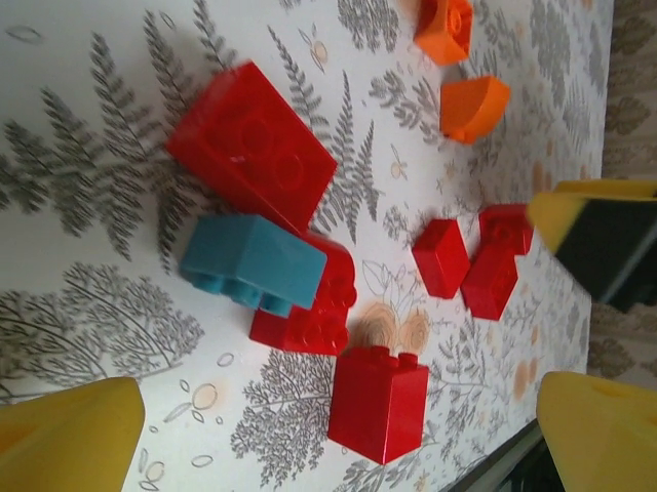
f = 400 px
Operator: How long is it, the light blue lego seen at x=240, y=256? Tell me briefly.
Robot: Around 4.3 cm long.
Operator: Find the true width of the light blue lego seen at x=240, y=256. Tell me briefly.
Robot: About 2.5 cm.
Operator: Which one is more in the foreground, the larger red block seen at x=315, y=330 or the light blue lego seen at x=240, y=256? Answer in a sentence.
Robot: The light blue lego is closer.
